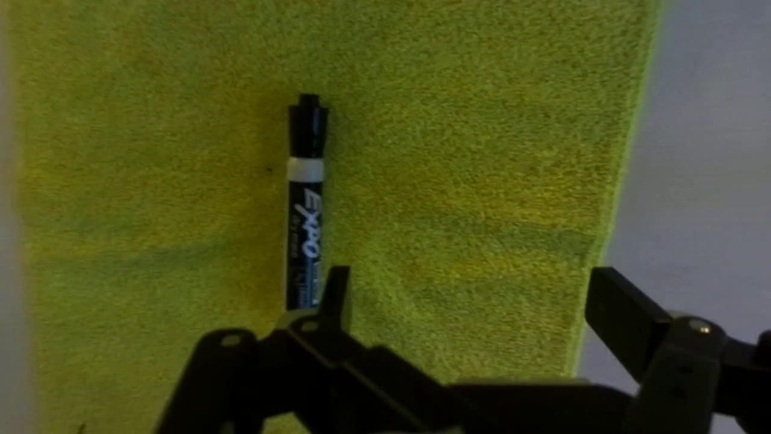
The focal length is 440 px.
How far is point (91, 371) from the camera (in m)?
0.286
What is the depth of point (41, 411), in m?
0.304
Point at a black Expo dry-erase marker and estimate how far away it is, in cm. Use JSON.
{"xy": [305, 205], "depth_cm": 21.0}
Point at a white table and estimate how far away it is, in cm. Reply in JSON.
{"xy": [692, 151], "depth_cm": 18.5}
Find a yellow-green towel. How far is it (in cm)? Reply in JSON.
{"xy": [458, 151], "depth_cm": 20.5}
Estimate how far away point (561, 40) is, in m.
0.186
